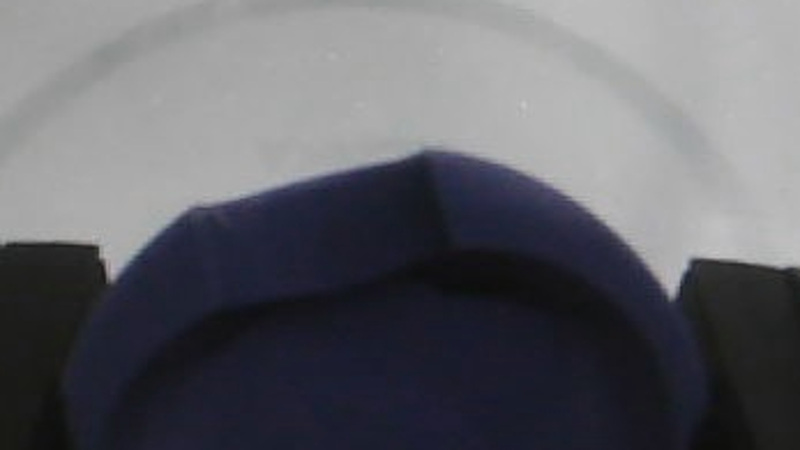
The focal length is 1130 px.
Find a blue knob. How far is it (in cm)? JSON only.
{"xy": [383, 405], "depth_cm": 8.8}
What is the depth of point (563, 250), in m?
0.09
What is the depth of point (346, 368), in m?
0.09
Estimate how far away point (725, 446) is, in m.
0.09
